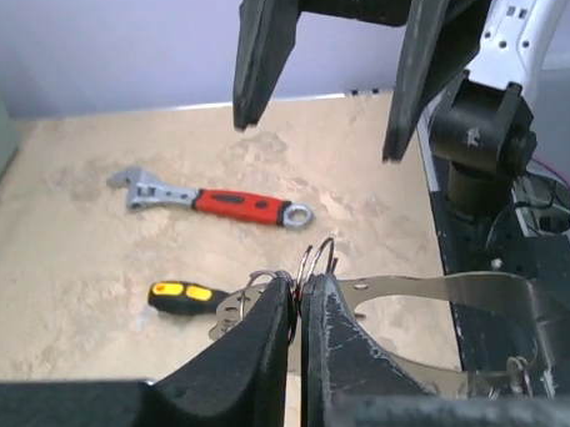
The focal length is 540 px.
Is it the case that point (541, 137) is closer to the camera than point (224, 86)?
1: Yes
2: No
1
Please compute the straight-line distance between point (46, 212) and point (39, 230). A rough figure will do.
3 centimeters
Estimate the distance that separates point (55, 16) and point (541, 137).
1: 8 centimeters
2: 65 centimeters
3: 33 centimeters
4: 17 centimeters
2
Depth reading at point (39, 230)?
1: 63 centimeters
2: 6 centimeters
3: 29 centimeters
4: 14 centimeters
1
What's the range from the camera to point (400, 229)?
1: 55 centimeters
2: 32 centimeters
1
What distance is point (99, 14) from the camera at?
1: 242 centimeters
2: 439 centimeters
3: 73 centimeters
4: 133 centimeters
3
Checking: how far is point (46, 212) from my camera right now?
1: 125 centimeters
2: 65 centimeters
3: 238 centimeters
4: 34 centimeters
2
